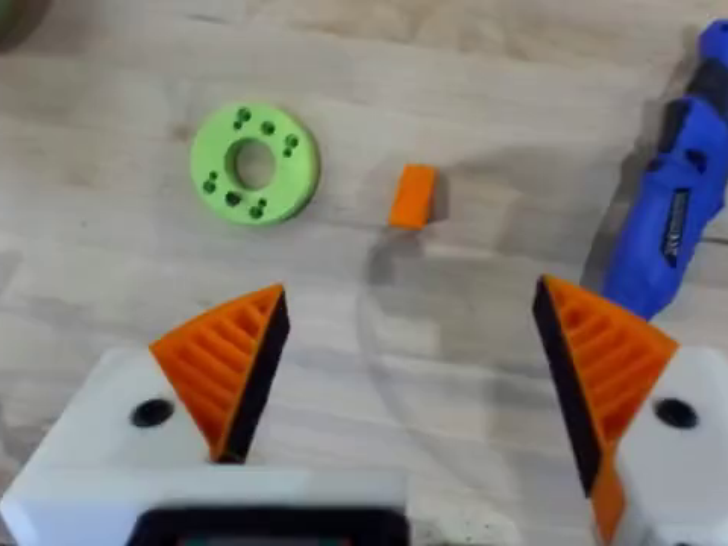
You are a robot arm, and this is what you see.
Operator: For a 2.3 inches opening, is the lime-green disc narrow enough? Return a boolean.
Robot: false
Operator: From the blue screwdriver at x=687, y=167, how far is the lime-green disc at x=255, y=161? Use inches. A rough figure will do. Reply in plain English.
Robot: The blue screwdriver and the lime-green disc sit about 12 inches from each other.
